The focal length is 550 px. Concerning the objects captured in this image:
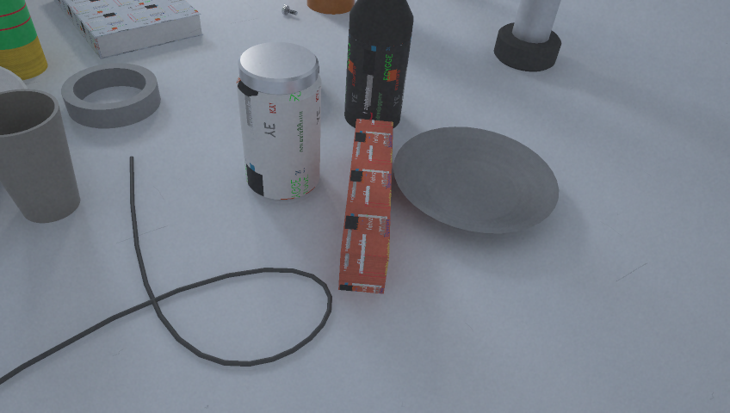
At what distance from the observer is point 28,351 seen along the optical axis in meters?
0.392

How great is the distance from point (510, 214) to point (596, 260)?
87mm

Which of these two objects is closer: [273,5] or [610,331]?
[610,331]

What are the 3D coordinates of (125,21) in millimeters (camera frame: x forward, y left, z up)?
(711, 313, 242)

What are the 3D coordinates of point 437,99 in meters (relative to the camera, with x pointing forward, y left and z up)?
(0.682, -0.091, 0.134)

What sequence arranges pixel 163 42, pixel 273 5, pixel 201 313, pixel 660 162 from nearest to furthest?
pixel 201 313 < pixel 660 162 < pixel 163 42 < pixel 273 5

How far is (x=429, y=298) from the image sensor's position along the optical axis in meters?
0.452

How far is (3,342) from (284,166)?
0.828 feet

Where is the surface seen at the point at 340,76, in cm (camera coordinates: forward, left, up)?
(70.7, 3.2, 16.9)

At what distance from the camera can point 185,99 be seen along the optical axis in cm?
64.3

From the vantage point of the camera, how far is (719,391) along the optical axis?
1.337 feet

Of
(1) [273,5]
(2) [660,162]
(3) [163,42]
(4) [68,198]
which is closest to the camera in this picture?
(4) [68,198]

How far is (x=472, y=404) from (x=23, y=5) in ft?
2.077

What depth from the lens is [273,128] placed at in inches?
18.23

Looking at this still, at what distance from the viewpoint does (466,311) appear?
17.55 inches

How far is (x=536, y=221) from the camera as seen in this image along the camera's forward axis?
0.498 metres

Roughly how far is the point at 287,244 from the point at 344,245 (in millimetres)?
80

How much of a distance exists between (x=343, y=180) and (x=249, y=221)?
0.107 meters

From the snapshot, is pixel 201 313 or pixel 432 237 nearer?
pixel 201 313

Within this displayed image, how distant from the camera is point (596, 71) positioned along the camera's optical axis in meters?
0.765

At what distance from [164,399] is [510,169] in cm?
39.3

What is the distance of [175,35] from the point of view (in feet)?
2.429

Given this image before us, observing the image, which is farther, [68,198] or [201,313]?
[68,198]
